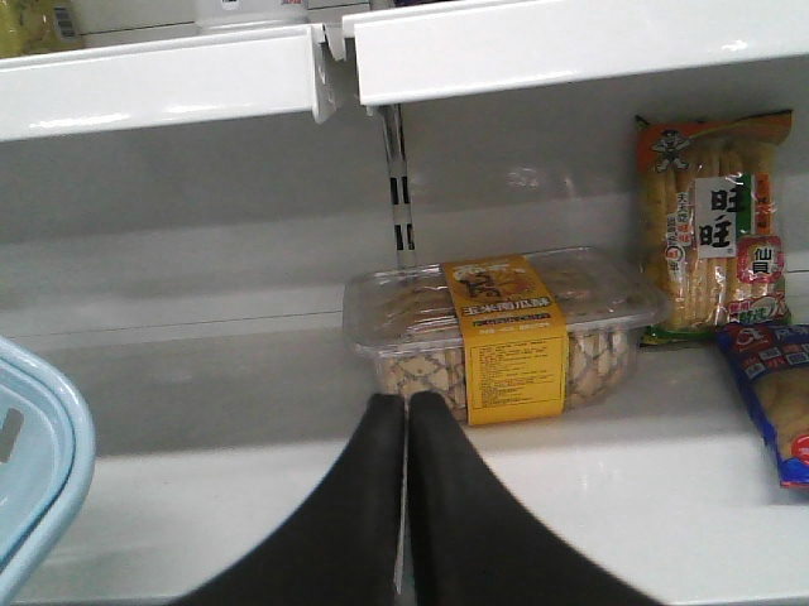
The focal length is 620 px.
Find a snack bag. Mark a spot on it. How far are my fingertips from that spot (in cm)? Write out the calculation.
Where the fingertips would meet: pixel (405, 437), depth ≈ 12.0 cm
Snack bag: pixel (712, 243), depth ≈ 54.5 cm
Ahead = object depth − fingertip depth = 54.5 − 12.0 = 42.5 cm
Right of the fingertips ≈ 26.4 cm
Down from the fingertips ≈ -6.3 cm
Total distance = √(ahead² + right² + down²) = √(42.5² + 26.4² + (-6.3)²) = 50.4 cm
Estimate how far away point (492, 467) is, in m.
0.440
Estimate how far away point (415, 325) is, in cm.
46.5
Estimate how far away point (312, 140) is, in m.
0.603
